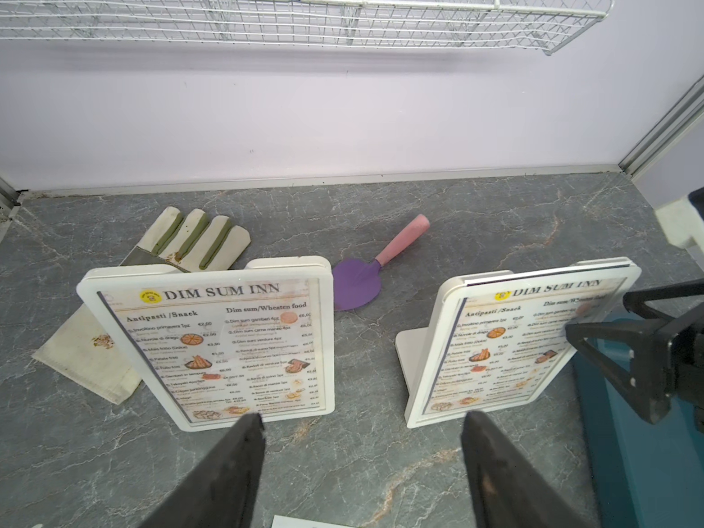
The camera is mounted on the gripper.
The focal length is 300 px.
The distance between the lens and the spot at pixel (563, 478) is 349 millimetres.
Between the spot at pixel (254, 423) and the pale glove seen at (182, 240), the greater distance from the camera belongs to the pale glove seen at (182, 240).
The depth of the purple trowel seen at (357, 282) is 452 millimetres.
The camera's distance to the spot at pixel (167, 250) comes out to 456 millimetres.
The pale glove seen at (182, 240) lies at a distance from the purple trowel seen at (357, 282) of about 273 millimetres.
